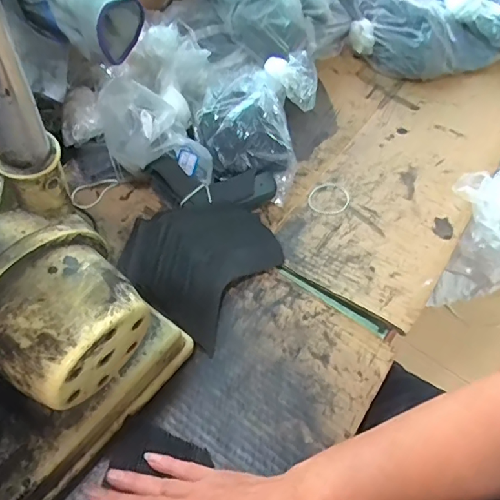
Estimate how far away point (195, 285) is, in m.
0.513
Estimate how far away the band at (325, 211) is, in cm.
62.6
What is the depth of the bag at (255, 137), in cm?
64.0
